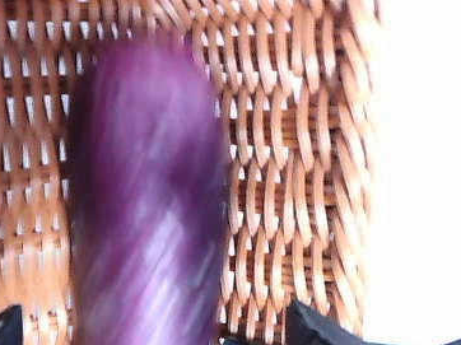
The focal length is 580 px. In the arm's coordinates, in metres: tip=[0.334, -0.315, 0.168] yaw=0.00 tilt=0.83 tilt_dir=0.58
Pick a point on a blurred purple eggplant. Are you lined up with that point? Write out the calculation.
Blurred purple eggplant: pixel (147, 279)
Where the gripper would land, going straight down: (155, 321)
Error right in the picture: about 0.018 m
Error up in the picture: about 0.007 m
Picture right, in the arm's axes = (cos(yaw), sin(yaw)) = (cos(0.00), sin(0.00)) = (1.000, 0.000)
Picture up, in the arm's axes = (-sin(yaw), cos(yaw)) = (0.000, 1.000)
Move = error right * picture right + error up * picture up = 0.018 * (1.000, 0.000) + 0.007 * (0.000, 1.000) = (0.018, 0.007) m
Target = tip + move = (0.334, -0.315) + (0.018, 0.007) = (0.352, -0.308) m
Length of the move = sqrt(0.018^2 + 0.007^2) = 0.019 m
Lined up (within 0.02 m)? 0.019 < 0.02, so yes
